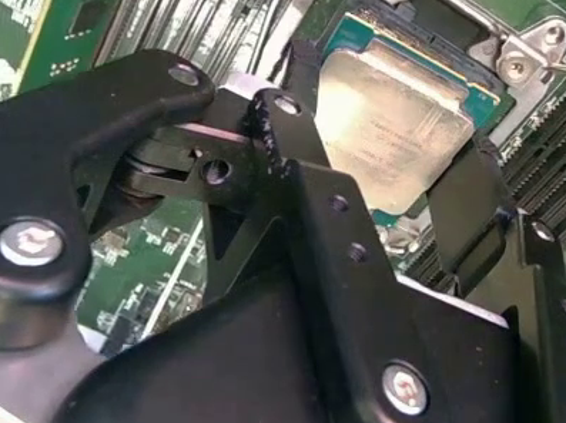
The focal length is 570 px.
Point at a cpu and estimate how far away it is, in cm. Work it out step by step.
Position in the image: (392, 116)
Endpoints: (323, 35), (449, 161)
Size in the image = √((449 − 323)² + (161 − 35)²) = 178 px
Actual size ≈ 4.6 cm
Distance = focal length × actual size / size in the image = 570 × 4.6 / 178 = 14.7 cm
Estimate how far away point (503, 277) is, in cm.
10.9
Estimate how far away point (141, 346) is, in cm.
6.1
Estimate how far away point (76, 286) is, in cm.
6.0
